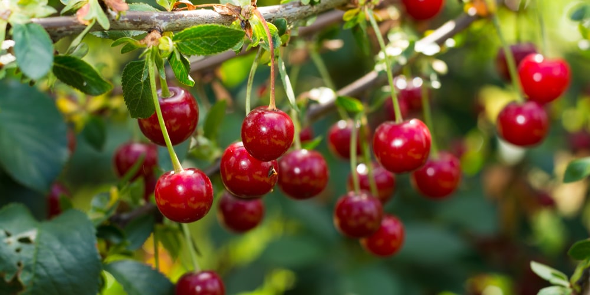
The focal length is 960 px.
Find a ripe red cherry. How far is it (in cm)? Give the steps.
Pixel: (173, 117)
Edges: (150, 140), (193, 97)
Apparent size = √((193 - 150)² + (140 - 97)²) = 61 px
True size ≈ 2.1 cm
Depth = focal length × true size / apparent size = 960 × 2.1 / 61 = 33.0 cm
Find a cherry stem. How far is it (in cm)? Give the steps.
Pixel: (159, 110)
Edges: (151, 48), (175, 171)
Apparent size = √((175 - 151)² + (171 - 48)²) = 125 px
True size ≈ 3.9 cm
Depth = focal length × true size / apparent size = 960 × 3.9 / 125 = 30.0 cm
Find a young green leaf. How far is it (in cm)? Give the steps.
Pixel: (207, 39)
Edges: (172, 40), (243, 36)
Apparent size = √((243 - 172)² + (40 - 36)²) = 71 px
True size ≈ 2.2 cm
Depth = focal length × true size / apparent size = 960 × 2.2 / 71 = 29.7 cm
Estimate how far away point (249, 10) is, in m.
0.304
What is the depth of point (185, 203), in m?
0.309
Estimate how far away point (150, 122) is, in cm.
32.1
